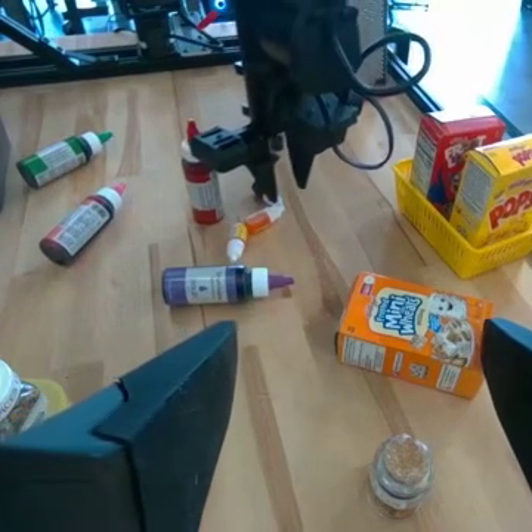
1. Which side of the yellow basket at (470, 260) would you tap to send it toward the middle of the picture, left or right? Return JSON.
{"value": "right"}
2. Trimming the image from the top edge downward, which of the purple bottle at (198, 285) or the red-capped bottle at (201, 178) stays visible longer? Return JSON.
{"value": "the purple bottle"}
